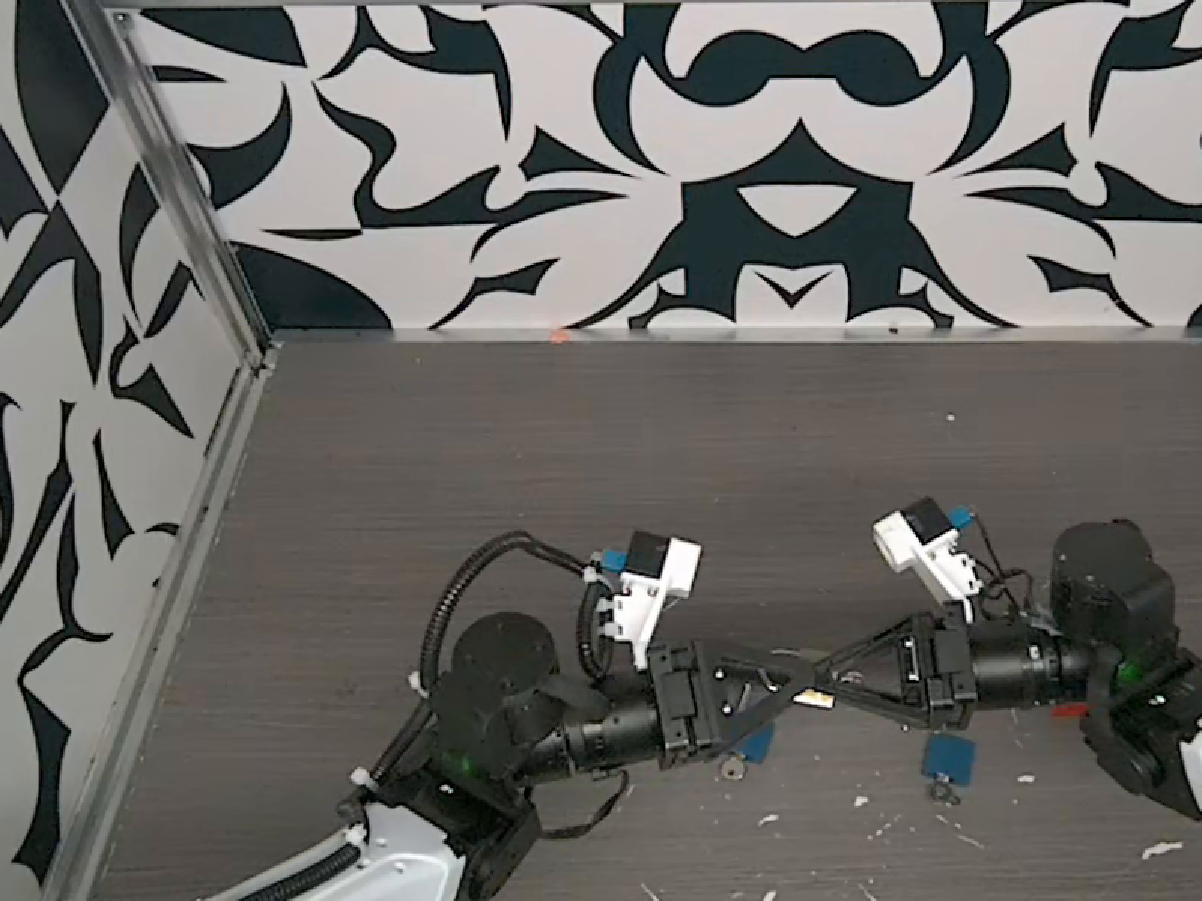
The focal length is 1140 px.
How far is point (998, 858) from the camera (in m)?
0.886
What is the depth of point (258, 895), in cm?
51.5
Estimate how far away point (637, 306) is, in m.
1.259
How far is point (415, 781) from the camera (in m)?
0.651
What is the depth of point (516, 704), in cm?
61.7
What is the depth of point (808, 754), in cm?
93.6
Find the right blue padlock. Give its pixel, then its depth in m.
(951, 760), 0.941 m
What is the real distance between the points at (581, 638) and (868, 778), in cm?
35.0
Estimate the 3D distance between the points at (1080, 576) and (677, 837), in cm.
41.6
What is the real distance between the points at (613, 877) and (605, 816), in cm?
19.8
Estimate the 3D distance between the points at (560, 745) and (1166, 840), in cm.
50.7
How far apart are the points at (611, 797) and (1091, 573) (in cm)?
32.1
